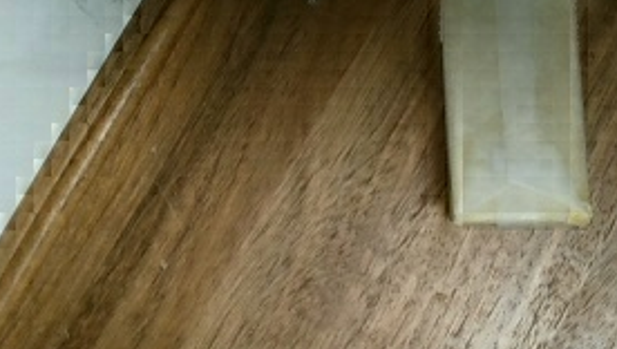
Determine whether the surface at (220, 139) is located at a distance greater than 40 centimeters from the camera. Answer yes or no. No
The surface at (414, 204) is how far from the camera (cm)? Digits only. 19.8
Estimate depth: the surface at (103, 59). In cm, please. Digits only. 23.4
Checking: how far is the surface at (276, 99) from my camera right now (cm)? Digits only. 20.6
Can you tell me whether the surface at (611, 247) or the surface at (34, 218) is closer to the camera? surface at (611, 247)
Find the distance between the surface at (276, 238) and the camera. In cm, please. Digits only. 20.5
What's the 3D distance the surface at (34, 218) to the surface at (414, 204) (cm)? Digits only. 11.7
